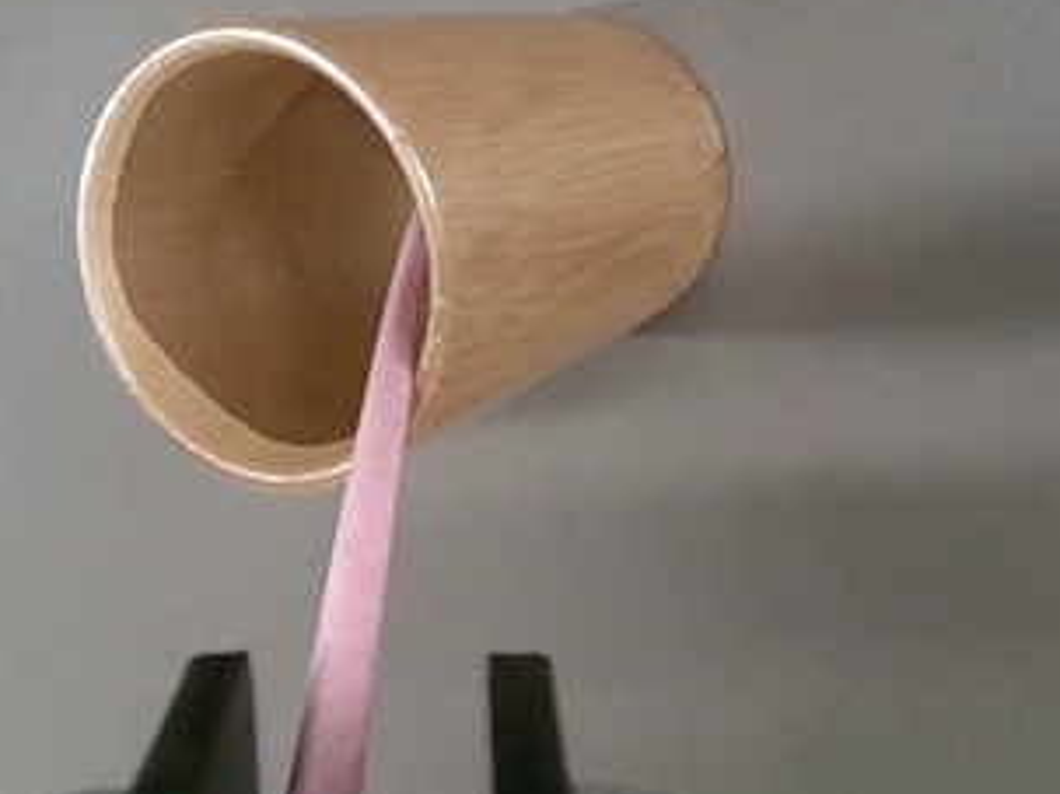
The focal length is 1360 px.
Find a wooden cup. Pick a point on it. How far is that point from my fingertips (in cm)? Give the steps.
Where the fingertips would meet: at (364, 729), depth: about 16.4 cm
Wooden cup: at (519, 215), depth: about 23.8 cm
Ahead = object depth - fingertip depth = 23.8 - 16.4 = 7.4 cm
Right of the fingertips: about 2.2 cm
Down from the fingertips: about -6.3 cm
Straight-line distance = sqrt(ahead^2 + right^2 + down^2) = sqrt(7.4^2 + 2.2^2 + (-6.3)^2) = 10.0 cm
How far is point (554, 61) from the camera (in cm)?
27.1
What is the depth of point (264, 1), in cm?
37.3
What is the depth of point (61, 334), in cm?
43.5
